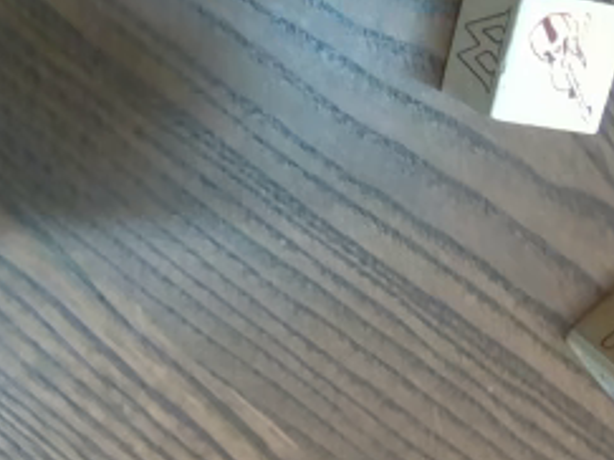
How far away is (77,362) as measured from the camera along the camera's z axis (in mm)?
218

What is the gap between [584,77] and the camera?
19.3 cm

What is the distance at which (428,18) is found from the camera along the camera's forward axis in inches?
8.25

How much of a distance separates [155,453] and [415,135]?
116 mm

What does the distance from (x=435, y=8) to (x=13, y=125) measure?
0.109m

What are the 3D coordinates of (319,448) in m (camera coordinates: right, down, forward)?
(0.003, 0.065, 0.251)

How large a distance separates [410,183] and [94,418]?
0.354 feet

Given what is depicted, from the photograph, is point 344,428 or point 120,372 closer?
point 120,372

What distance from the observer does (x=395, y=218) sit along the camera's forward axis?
22.8 cm

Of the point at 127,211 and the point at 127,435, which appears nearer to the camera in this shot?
the point at 127,211

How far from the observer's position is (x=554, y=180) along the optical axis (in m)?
0.238

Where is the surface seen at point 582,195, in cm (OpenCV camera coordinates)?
(8.0, -1.0, 24.3)

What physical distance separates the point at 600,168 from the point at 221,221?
11.1 cm

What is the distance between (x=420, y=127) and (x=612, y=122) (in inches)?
2.33

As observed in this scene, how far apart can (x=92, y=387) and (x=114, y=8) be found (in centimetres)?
10.1

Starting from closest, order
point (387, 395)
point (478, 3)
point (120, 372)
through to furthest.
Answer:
1. point (478, 3)
2. point (120, 372)
3. point (387, 395)

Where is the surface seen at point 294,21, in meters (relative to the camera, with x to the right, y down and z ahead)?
(-0.003, -0.051, 0.200)

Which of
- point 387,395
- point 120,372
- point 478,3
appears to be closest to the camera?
point 478,3

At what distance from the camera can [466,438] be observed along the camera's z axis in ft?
0.869

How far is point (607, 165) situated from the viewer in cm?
24.1

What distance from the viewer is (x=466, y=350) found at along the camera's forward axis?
0.252m

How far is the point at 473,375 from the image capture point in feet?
0.841

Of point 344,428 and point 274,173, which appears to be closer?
point 274,173
